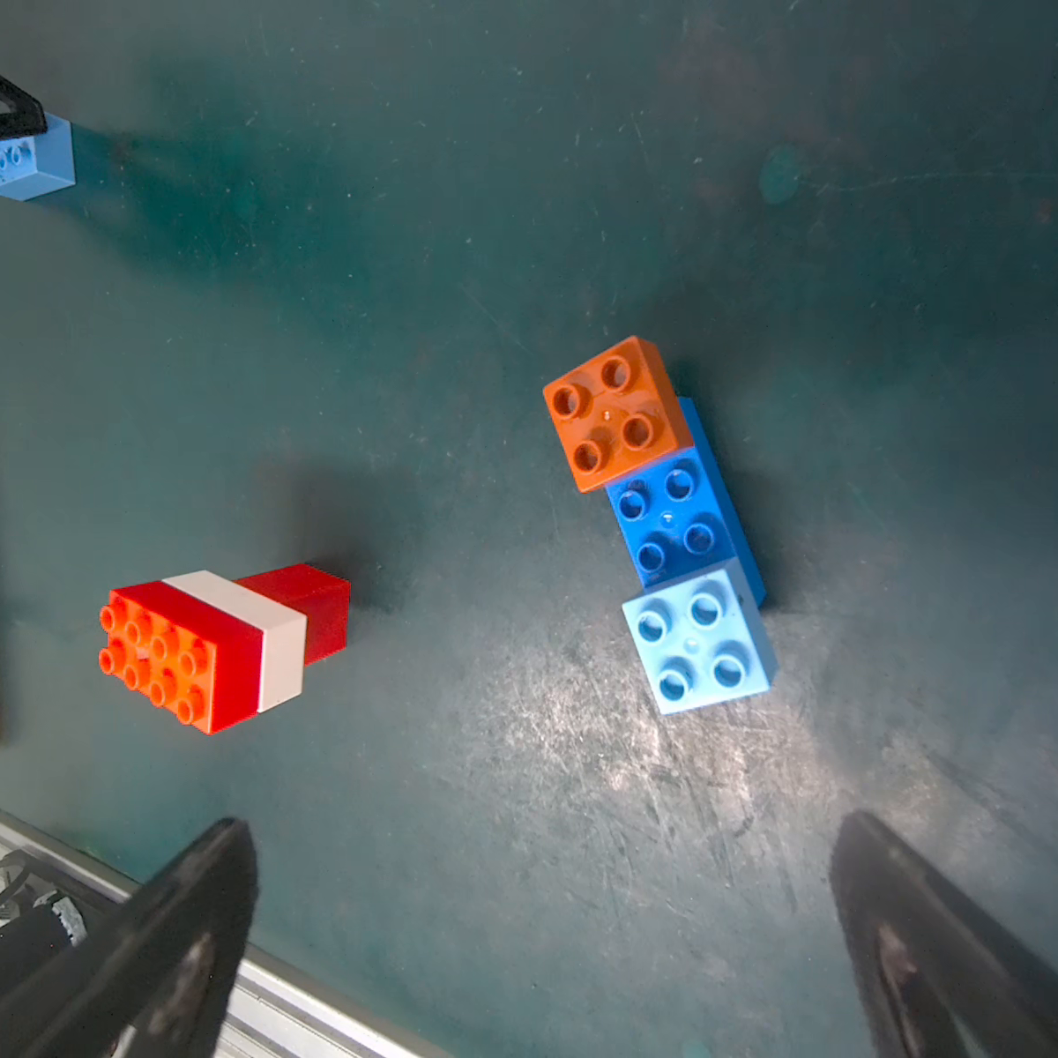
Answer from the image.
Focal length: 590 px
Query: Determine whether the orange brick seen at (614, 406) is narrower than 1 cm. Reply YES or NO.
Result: NO
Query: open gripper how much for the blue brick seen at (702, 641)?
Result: 3.4 cm
